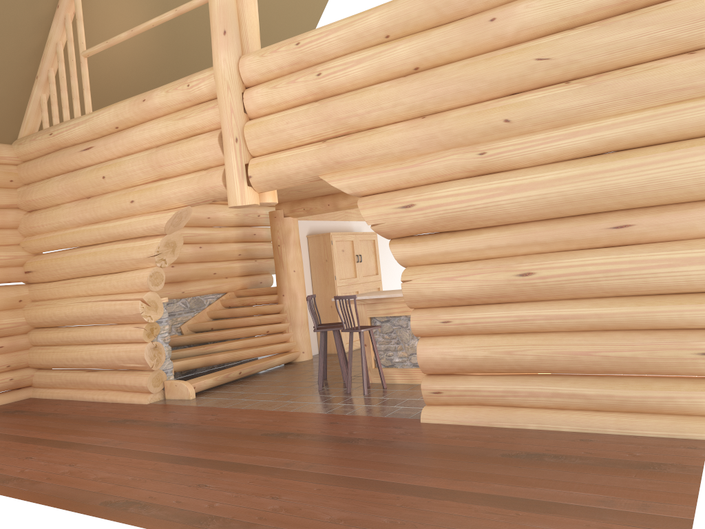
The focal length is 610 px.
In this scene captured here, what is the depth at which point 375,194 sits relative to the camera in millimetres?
6860

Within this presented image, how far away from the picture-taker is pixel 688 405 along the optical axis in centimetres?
509

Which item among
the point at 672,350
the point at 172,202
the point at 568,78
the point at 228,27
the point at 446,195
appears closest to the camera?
the point at 672,350

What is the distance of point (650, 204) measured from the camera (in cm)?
527

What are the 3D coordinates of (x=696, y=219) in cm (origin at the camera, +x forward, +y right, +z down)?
(506, 285, -37)

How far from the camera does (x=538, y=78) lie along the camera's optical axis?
5.70 m

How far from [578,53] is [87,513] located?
561cm

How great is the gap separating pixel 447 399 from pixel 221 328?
620cm

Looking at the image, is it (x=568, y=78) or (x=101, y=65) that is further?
(x=101, y=65)

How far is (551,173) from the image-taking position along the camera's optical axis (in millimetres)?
5596

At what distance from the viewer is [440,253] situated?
635 cm

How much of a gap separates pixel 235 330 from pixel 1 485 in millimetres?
5704

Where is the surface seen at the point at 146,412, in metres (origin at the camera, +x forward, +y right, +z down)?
(8.32, -2.81, 2.01)

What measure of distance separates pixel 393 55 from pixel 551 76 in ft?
5.66

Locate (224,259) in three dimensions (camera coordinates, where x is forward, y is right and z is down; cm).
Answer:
(1217, -255, -10)

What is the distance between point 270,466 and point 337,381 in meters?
3.74

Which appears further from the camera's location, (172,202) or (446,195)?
(172,202)

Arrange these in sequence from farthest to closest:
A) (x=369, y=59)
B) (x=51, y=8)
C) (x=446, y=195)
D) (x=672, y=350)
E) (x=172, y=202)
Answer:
1. (x=51, y=8)
2. (x=172, y=202)
3. (x=369, y=59)
4. (x=446, y=195)
5. (x=672, y=350)

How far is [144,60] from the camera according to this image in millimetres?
11555

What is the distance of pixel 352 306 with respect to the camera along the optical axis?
12.5 m

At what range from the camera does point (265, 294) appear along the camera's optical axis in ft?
39.6

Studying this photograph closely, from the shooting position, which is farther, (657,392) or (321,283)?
(321,283)

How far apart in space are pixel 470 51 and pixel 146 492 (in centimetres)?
507
